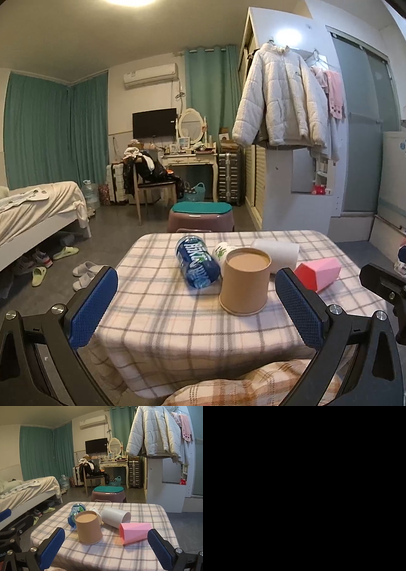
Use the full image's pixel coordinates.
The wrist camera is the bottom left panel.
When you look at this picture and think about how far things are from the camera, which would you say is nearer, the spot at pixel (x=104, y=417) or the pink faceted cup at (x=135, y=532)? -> The nearer one is the pink faceted cup at (x=135, y=532).
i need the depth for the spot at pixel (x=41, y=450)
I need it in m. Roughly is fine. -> 2.99 m from the camera.
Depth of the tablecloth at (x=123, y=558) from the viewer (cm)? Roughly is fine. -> About 22 cm from the camera.
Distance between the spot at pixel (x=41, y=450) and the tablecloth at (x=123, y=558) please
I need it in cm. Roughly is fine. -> My estimate is 394 cm.
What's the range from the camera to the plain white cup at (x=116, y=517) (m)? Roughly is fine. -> I'd estimate 0.33 m.
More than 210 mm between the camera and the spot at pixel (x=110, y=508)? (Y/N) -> Y.
